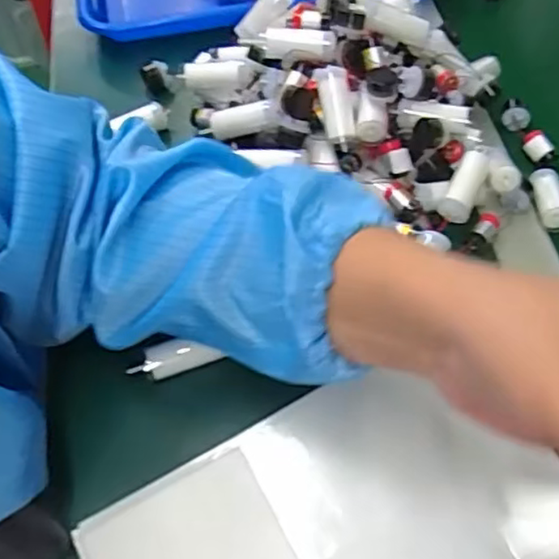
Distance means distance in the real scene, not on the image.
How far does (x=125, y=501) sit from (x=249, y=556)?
72 mm

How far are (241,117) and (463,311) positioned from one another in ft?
0.915

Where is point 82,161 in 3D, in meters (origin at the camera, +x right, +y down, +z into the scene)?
(-0.091, -0.056, 0.319)

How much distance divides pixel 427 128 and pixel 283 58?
0.117m

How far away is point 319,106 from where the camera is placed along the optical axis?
1.485ft

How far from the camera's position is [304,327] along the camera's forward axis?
0.285m

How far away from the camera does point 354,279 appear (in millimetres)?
277

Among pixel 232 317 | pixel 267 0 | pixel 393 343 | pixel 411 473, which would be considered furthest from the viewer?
pixel 267 0

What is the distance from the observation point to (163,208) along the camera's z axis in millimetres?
336

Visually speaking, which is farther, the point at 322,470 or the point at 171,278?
the point at 322,470

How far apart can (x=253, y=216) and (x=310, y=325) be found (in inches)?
2.25

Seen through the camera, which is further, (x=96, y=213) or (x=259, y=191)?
(x=96, y=213)

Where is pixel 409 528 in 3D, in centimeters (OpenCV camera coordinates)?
(7.0, 13.2, 34.3)

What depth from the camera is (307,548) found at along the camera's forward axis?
1.125 ft

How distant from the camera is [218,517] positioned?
355 mm

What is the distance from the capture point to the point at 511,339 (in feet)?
0.738

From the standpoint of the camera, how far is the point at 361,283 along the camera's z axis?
276mm

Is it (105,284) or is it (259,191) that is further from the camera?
(105,284)

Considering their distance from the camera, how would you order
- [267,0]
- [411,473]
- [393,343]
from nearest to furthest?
[393,343] → [411,473] → [267,0]

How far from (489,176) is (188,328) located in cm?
23.0

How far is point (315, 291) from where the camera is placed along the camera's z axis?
28.2 centimetres

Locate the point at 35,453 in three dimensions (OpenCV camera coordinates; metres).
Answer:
(-0.116, 0.084, 0.339)

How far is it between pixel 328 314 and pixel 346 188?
61 mm
